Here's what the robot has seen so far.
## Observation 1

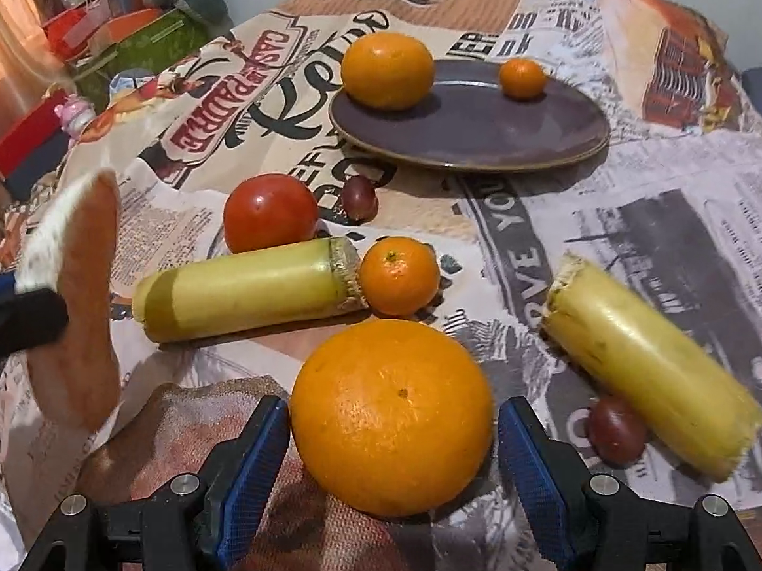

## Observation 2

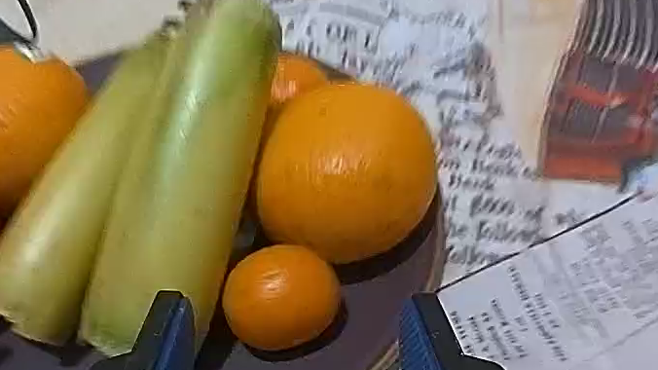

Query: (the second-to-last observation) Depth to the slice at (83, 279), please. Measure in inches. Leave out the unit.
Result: 4.4
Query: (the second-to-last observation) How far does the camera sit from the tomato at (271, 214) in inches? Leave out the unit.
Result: 7.1
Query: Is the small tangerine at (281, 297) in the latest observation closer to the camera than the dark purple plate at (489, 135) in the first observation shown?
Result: Yes
